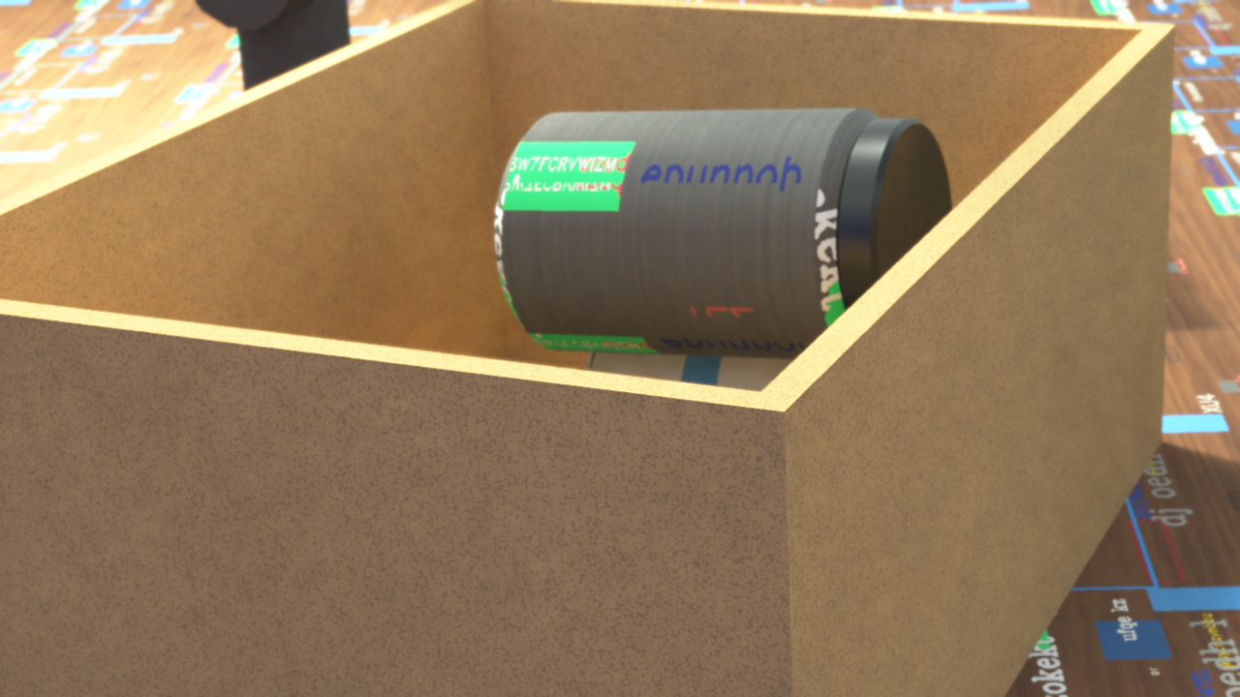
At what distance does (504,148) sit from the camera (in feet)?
3.32

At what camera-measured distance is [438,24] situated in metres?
0.96

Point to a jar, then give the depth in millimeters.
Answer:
(709, 226), 795 millimeters

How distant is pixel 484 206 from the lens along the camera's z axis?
1.01 metres

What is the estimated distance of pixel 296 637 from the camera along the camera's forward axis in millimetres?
631

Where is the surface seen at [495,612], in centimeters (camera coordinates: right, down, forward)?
(-3.2, 6.8, 59.9)

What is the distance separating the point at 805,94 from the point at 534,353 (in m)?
0.18

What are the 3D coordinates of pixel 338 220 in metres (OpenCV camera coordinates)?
(-0.109, -0.050, 0.905)

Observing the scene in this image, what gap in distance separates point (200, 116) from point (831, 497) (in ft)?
1.11

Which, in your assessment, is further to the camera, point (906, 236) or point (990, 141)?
point (990, 141)

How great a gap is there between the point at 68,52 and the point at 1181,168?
32.65 inches

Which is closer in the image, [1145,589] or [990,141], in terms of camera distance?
[1145,589]

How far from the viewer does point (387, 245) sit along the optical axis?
3.087ft

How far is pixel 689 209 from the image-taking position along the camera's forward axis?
2.622 ft

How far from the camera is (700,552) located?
1.855ft

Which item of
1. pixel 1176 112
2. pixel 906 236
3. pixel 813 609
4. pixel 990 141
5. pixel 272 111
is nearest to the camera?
pixel 813 609

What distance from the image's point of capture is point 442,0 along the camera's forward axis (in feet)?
5.90

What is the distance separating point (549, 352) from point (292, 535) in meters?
0.42
